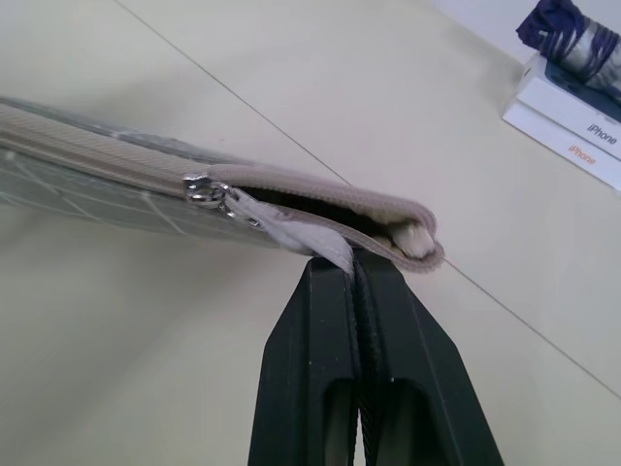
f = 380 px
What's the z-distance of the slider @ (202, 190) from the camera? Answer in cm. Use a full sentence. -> Along the camera's viewing axis, the slider @ (202, 190) is 8.5 cm out.
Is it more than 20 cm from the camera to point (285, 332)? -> no
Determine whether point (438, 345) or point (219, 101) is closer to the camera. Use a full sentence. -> Of point (438, 345) and point (219, 101), the camera is closer to point (438, 345).
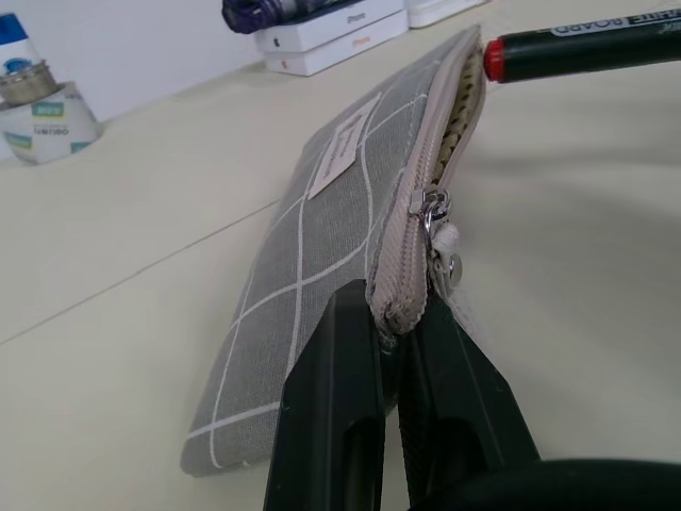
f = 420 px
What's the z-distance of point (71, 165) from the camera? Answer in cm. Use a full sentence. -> Along the camera's viewing axis, point (71, 165) is 42.3 cm out.
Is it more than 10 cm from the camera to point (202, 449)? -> yes
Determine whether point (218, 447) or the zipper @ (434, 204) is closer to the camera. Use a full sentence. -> Of point (218, 447) and the zipper @ (434, 204), the camera is closer to the zipper @ (434, 204).
